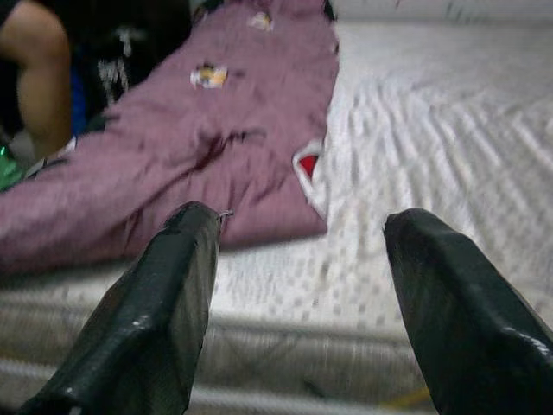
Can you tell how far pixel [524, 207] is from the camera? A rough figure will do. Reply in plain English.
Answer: Roughly 0.42 m.
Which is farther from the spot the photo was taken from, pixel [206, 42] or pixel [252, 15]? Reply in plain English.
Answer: That would be pixel [252, 15].
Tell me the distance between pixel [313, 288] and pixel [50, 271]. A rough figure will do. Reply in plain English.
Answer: Roughly 0.25 m.
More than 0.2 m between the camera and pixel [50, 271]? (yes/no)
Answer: Yes
